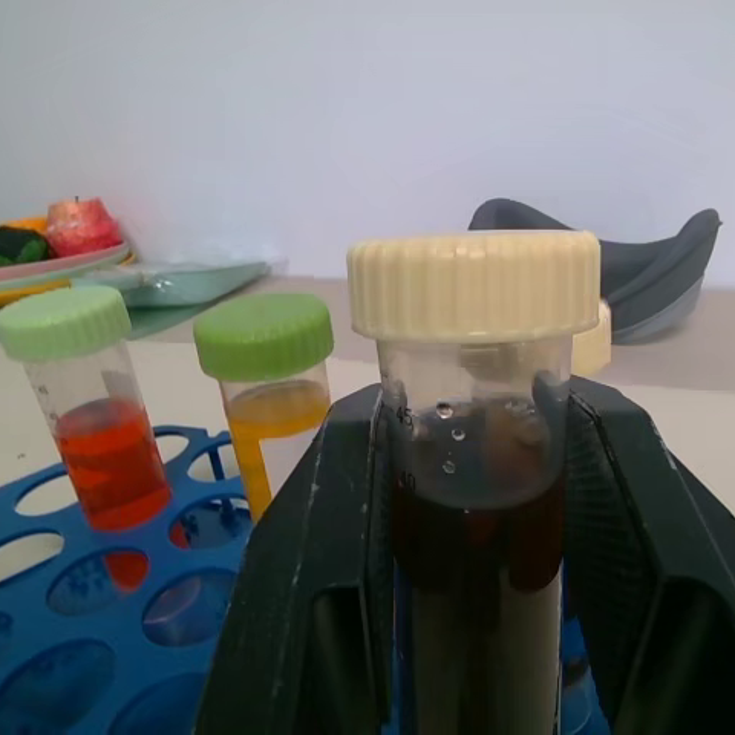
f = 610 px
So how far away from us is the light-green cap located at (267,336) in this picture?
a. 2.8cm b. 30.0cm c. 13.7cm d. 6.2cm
c.
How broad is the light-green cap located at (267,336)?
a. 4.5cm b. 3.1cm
b.
